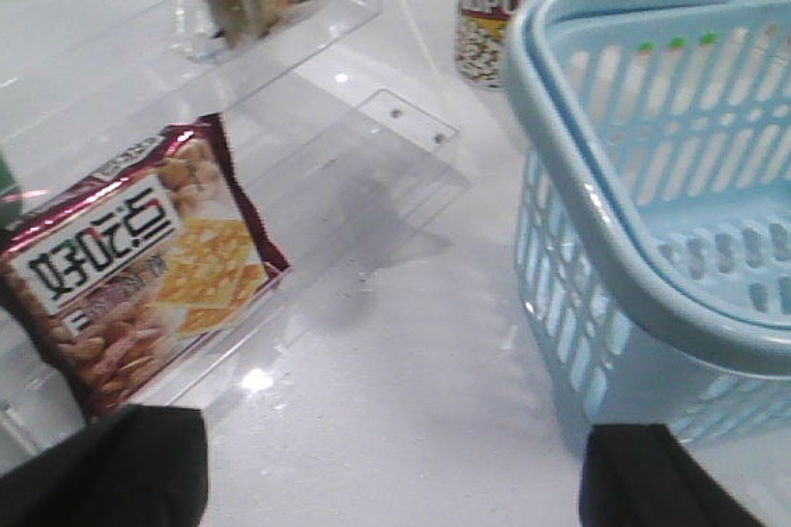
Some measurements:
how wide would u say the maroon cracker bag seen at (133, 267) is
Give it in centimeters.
13.8 centimeters
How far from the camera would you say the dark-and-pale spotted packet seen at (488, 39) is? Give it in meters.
0.555 meters
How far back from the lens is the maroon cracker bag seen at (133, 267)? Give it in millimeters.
358 millimeters
